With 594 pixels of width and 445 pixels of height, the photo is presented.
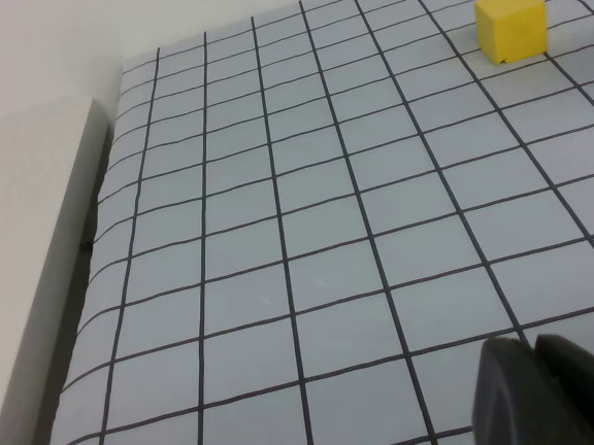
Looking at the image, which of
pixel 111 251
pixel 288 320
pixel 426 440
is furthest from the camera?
pixel 111 251

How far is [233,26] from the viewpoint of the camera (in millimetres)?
653

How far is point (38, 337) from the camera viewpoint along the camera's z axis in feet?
1.335

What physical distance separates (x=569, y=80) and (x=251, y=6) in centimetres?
33.8

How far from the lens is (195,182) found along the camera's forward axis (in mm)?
443

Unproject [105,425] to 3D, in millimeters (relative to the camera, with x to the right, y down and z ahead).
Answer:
(-92, 98, 300)

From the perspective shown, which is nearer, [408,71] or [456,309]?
[456,309]

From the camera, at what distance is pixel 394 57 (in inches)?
20.12

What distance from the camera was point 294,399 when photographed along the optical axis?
0.286 meters

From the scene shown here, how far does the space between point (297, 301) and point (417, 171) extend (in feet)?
0.392

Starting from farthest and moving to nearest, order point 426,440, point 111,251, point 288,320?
point 111,251, point 288,320, point 426,440

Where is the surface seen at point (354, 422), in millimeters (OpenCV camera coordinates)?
(24, 86, 269)

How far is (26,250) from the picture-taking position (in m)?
0.457

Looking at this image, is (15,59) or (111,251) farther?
(15,59)

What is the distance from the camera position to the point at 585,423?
0.081 meters

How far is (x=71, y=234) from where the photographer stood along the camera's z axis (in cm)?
49.4

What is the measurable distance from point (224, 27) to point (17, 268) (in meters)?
0.337

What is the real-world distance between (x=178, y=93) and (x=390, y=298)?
33.1cm

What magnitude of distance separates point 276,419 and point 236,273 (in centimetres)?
10.2

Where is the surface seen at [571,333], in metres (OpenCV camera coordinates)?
(0.118, 0.048, 0.274)

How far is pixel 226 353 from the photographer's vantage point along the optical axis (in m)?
0.315

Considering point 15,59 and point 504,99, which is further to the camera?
point 15,59

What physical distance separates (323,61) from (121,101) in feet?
0.632
